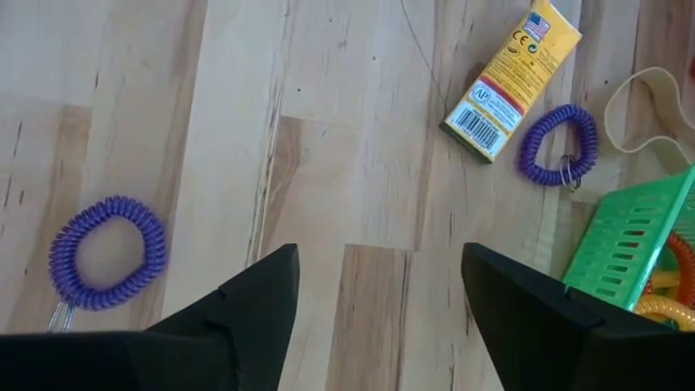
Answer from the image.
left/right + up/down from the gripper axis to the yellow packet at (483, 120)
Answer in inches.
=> Right 2.4 inches, up 1.0 inches.
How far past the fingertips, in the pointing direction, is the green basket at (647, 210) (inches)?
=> 2.9 inches.
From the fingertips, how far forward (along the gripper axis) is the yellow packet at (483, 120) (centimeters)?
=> 10.3 centimeters.
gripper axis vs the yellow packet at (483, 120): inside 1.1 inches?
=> No.
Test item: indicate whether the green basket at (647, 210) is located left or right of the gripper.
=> Right.
